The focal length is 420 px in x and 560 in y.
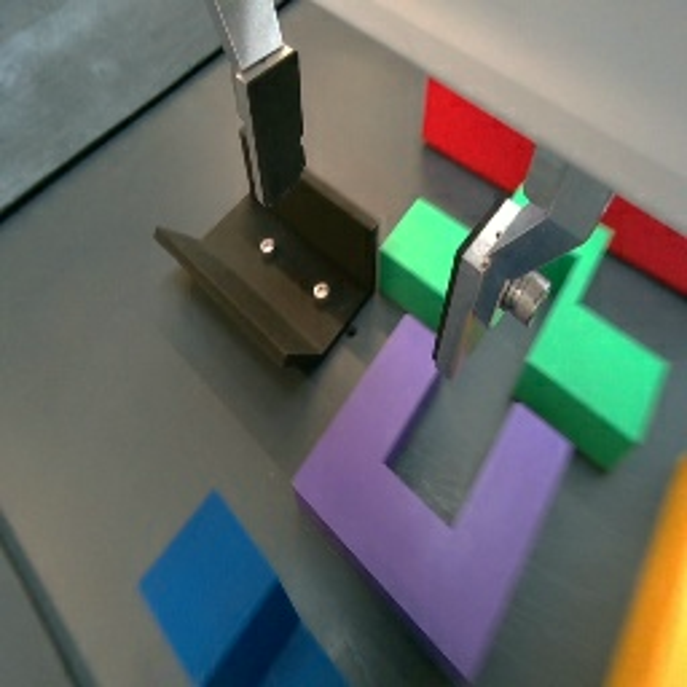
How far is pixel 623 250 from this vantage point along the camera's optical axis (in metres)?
0.287

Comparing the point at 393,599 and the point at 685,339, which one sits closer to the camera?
the point at 393,599

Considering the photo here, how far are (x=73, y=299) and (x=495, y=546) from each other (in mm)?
299

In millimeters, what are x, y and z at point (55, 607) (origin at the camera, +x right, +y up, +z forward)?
(-144, -102, 213)

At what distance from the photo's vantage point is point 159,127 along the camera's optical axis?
1.253 feet

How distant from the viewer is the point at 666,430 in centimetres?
24.0

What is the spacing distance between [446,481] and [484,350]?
0.073m

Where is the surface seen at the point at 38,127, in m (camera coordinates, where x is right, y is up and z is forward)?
(-0.246, 0.134, 0.344)

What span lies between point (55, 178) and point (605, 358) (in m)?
0.425

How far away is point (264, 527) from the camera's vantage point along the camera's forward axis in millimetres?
227

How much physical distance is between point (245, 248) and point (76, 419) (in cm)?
13.8

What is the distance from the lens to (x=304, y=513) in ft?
0.750

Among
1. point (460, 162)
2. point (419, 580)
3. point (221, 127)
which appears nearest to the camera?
point (419, 580)

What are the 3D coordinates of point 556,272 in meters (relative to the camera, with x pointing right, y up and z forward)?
(0.145, 0.035, 0.274)

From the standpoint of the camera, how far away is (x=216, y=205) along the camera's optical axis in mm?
335

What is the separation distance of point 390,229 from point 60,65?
299 millimetres

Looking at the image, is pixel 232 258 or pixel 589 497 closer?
pixel 589 497

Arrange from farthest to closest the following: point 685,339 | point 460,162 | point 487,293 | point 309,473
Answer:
point 460,162
point 685,339
point 309,473
point 487,293

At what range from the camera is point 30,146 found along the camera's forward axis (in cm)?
34.0

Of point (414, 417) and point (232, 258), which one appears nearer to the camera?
point (414, 417)

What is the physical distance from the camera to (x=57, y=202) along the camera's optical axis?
1.129 feet

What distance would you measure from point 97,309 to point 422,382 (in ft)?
0.749

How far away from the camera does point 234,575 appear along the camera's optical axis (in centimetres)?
12.2
